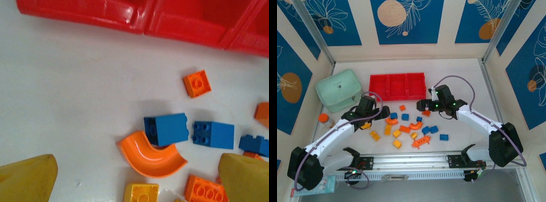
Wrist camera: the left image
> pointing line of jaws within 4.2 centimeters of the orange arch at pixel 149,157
Nope.
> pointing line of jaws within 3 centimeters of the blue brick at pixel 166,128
Nope.
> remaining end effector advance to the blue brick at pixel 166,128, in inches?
3
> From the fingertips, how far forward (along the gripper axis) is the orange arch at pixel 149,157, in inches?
3
